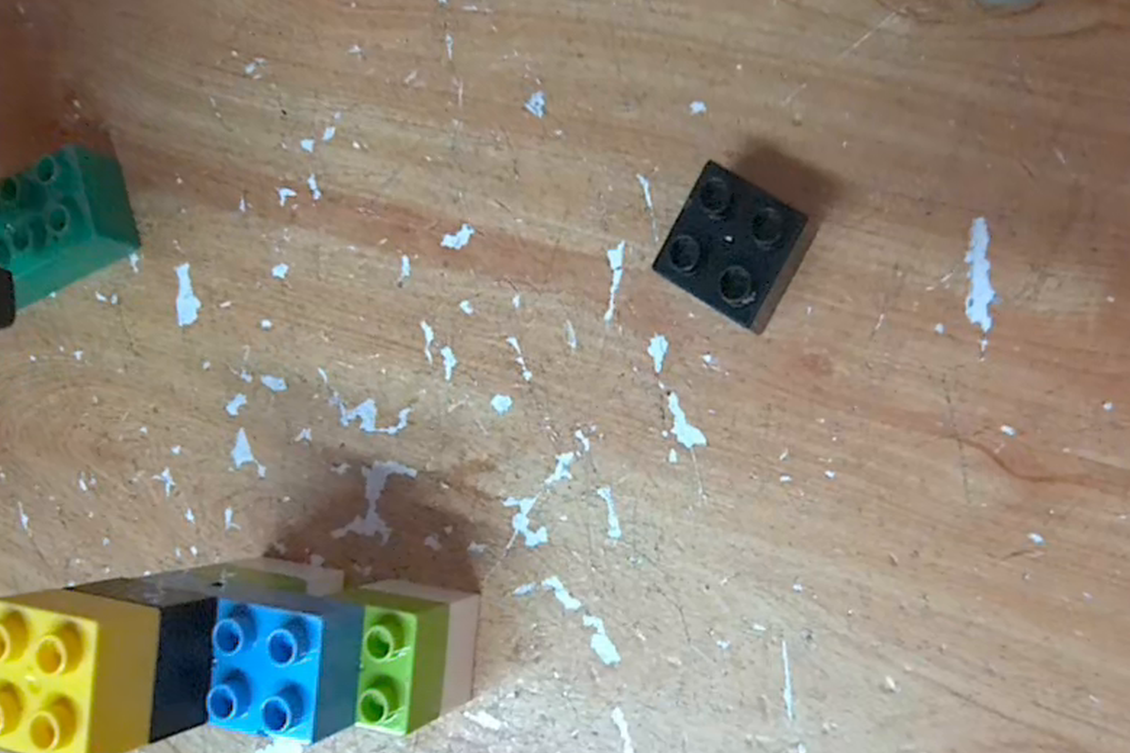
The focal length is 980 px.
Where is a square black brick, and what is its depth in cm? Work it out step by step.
Location: (734, 245)
Edge pixels: (677, 216), (789, 277)
Span in the image = √((789 - 677)² + (277 - 216)²) = 128 px
Actual span ≈ 3.4 cm
Depth = focal length · actual span / span in the image = 980 · 3.4 / 128 = 26.0 cm
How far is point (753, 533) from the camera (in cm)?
27.8
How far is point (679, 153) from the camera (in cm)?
28.4
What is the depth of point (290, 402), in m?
0.32
